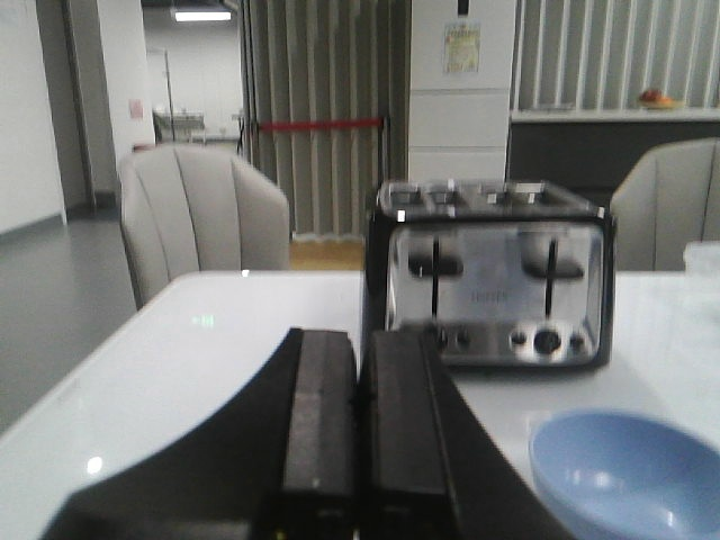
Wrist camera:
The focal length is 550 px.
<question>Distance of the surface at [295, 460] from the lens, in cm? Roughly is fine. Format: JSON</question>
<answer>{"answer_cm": 8}</answer>
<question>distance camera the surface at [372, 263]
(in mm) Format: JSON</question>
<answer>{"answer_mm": 570}</answer>
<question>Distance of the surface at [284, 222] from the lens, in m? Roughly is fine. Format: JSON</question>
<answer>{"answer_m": 1.63}</answer>
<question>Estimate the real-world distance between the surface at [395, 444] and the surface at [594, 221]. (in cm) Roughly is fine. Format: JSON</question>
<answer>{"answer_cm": 52}</answer>
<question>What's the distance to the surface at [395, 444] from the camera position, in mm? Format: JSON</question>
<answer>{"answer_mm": 79}</answer>
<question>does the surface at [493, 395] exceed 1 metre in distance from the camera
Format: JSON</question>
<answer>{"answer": false}</answer>
